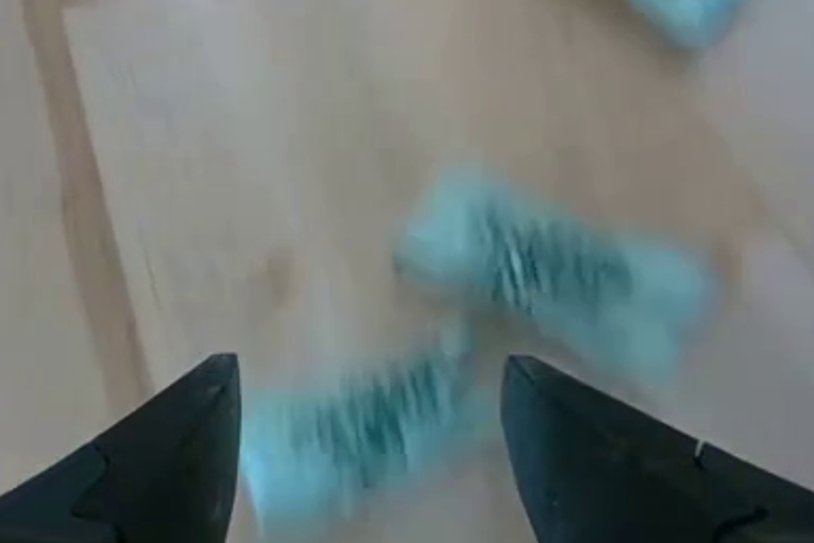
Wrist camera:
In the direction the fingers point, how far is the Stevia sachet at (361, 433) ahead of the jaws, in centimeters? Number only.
1.1
